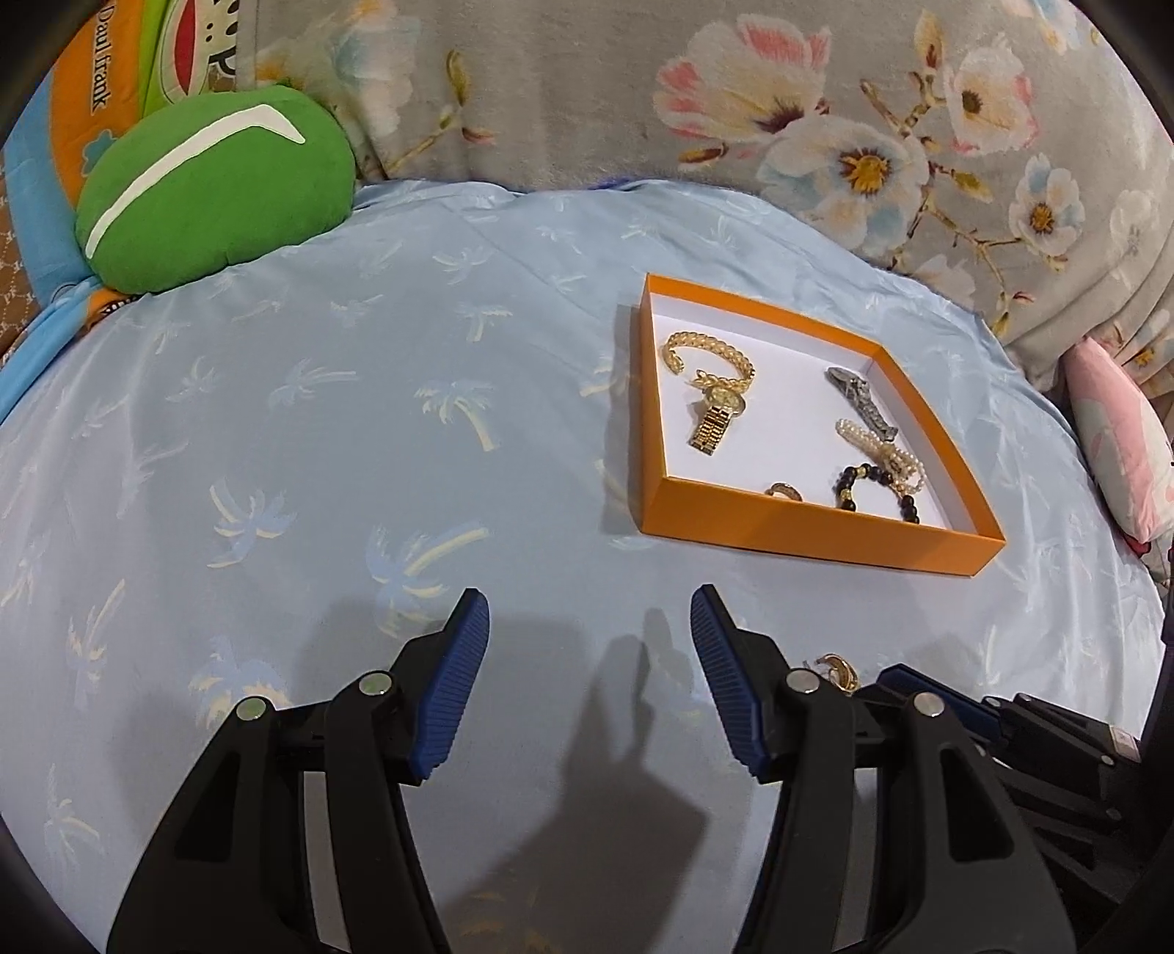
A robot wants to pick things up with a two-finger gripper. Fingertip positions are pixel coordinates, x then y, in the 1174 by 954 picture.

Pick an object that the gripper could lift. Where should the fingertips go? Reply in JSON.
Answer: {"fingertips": [[662, 416], [765, 423]]}

